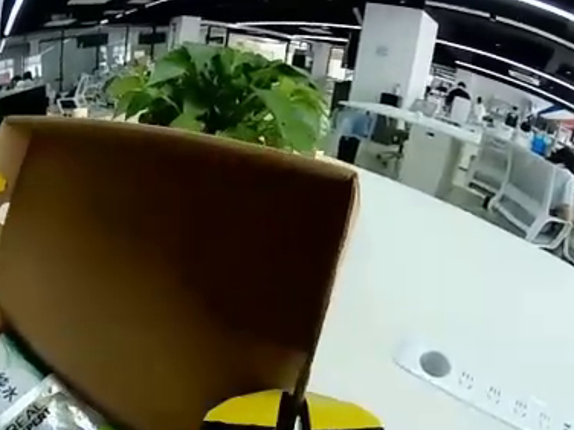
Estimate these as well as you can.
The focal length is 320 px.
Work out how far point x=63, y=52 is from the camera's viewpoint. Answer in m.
4.46
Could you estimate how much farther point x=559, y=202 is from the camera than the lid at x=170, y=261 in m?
1.42
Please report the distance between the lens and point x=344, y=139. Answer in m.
3.92
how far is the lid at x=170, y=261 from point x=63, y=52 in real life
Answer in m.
6.81
